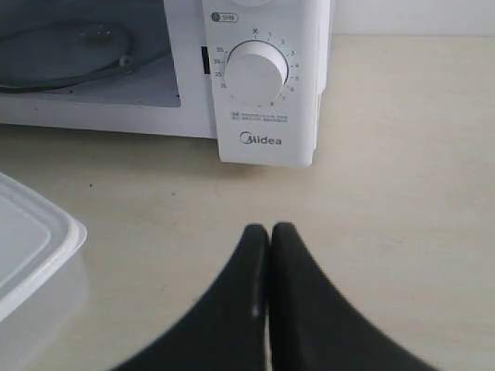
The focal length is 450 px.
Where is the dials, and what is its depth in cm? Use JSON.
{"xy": [257, 70], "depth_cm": 31.9}
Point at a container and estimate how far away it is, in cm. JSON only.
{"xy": [16, 255], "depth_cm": 27.6}
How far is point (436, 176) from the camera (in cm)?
40.2
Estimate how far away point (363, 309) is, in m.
0.298
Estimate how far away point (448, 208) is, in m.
0.369
